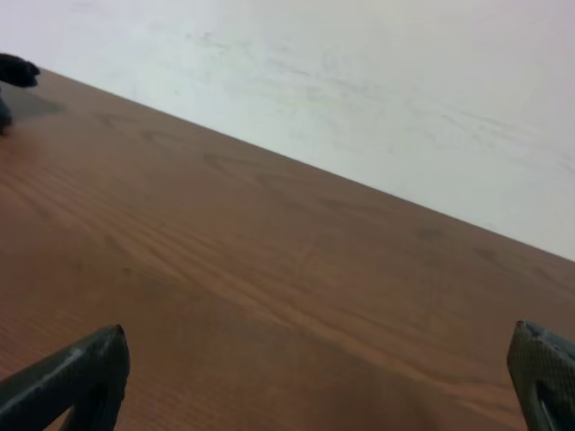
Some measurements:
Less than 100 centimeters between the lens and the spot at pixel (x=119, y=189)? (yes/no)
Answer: yes
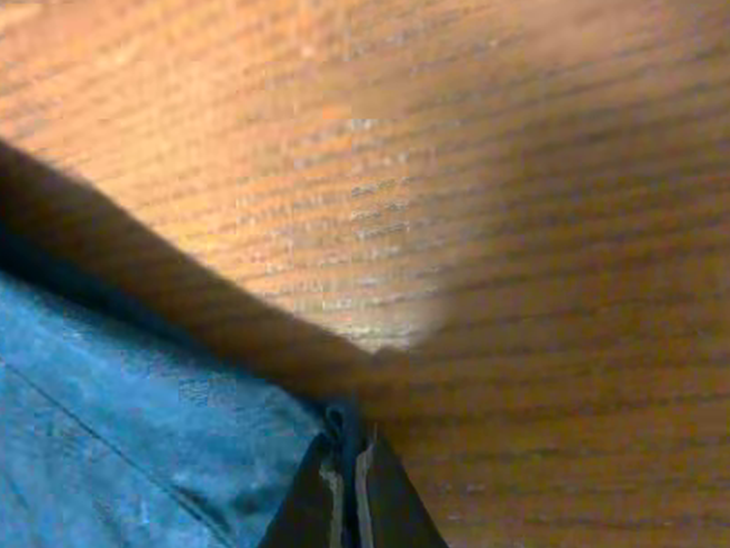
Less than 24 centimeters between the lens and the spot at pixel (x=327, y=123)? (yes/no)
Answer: yes
